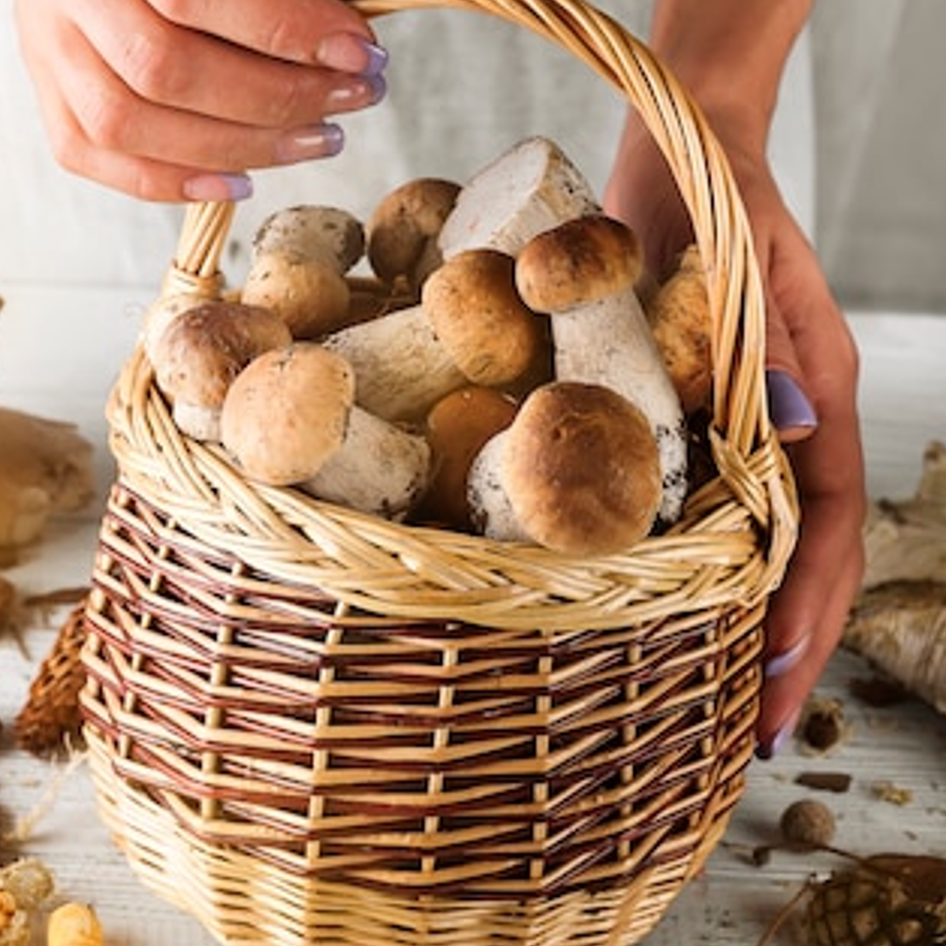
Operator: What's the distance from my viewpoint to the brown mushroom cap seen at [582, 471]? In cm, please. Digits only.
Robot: 78
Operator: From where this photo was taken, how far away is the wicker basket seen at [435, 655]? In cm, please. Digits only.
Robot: 80
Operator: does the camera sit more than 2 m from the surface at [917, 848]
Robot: no
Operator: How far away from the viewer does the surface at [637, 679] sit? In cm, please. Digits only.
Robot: 82
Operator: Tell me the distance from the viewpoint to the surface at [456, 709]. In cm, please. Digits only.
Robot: 80
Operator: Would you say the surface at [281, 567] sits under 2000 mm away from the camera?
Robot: yes
